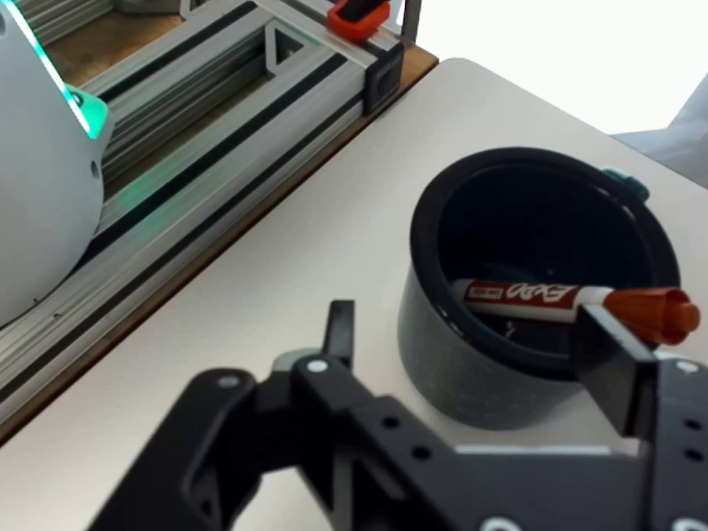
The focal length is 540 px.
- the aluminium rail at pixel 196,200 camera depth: 11 inches
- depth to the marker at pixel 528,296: 8 inches
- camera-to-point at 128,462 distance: 10 inches
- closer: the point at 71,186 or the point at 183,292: the point at 71,186
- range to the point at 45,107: 9 inches
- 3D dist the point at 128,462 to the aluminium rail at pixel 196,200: 5 inches
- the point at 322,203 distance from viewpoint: 13 inches
